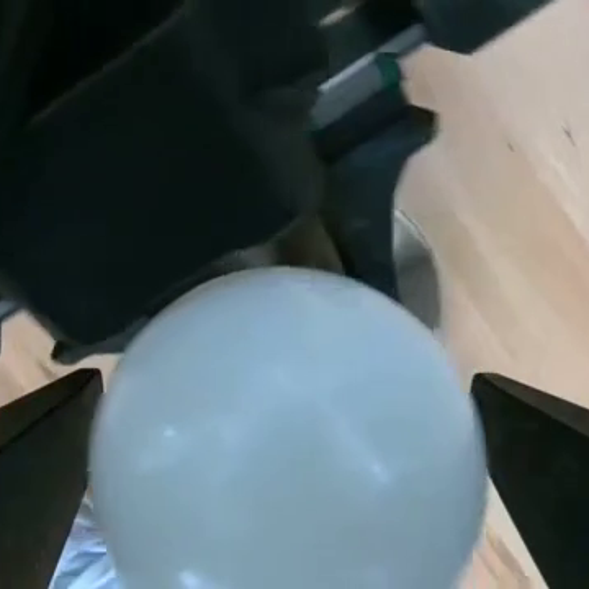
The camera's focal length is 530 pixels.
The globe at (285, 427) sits 1.3 in from the gripper's fingertips.
